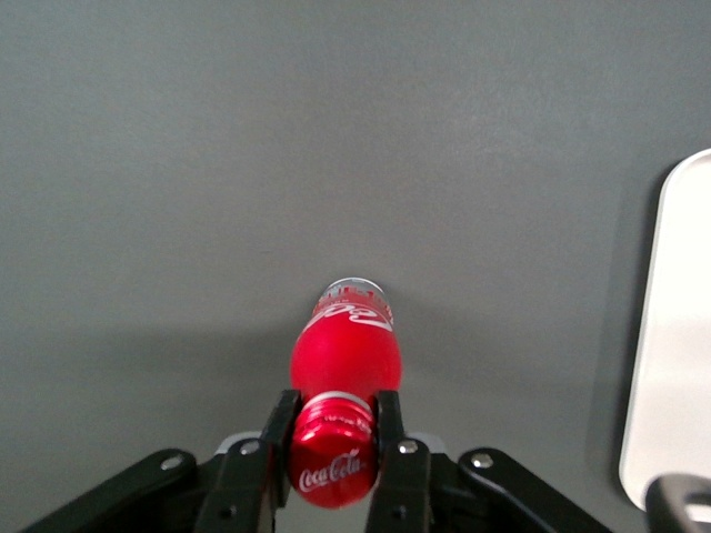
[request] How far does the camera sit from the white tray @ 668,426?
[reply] 0.303 m
